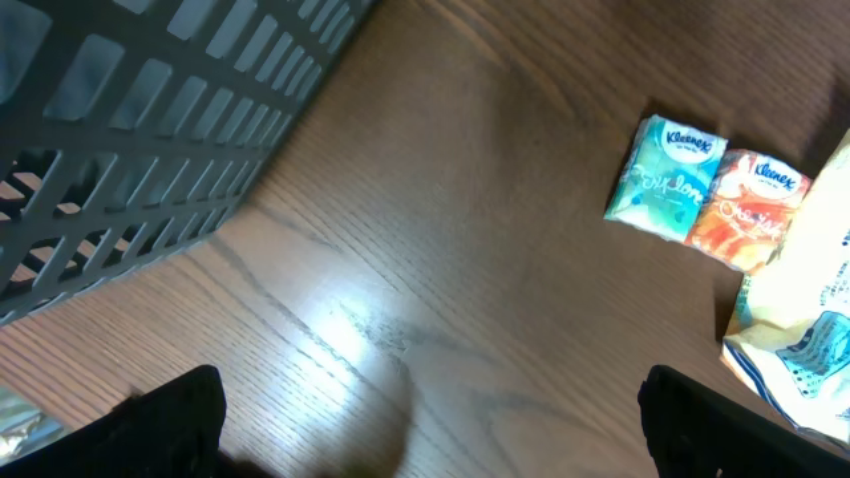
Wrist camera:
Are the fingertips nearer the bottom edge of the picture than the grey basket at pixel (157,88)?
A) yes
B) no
A
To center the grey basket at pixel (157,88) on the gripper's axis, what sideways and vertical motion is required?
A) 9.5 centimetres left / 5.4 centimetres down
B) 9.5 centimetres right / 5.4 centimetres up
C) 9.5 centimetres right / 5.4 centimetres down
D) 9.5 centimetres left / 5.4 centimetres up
D
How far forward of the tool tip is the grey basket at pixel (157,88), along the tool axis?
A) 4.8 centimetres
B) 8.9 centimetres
B
